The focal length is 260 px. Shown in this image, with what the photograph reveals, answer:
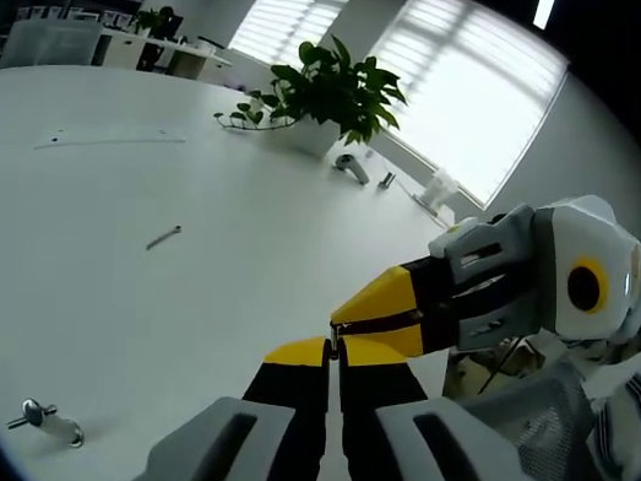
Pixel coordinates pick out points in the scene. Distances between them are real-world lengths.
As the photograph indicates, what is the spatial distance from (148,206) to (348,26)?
9.407 ft

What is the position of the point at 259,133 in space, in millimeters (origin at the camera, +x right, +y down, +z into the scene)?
(-175, -300, 674)

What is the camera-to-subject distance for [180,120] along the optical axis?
47.0cm

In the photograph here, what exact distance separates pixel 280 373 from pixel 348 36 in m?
2.941

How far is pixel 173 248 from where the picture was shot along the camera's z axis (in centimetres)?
23.4

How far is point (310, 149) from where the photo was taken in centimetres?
73.5

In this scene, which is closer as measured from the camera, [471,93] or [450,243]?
[450,243]

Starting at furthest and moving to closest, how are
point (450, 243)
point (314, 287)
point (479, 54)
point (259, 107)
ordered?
1. point (479, 54)
2. point (259, 107)
3. point (314, 287)
4. point (450, 243)

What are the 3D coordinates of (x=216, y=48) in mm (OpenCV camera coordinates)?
(-1469, -2591, 2621)

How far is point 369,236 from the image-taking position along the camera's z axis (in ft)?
1.703

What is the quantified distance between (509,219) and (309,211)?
1.206ft

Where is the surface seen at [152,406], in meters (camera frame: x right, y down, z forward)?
(-0.111, 0.111, 0.118)

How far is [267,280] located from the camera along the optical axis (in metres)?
0.277

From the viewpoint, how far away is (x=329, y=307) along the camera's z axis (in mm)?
295

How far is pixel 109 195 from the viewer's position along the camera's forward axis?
22.2 cm

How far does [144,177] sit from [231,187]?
0.457ft

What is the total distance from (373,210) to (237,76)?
3311mm

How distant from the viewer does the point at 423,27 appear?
1722mm

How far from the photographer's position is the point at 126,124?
0.342 meters

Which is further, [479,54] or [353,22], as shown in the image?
[353,22]

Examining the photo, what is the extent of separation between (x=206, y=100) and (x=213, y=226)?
0.634m

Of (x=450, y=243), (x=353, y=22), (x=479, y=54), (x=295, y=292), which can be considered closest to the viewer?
(x=450, y=243)
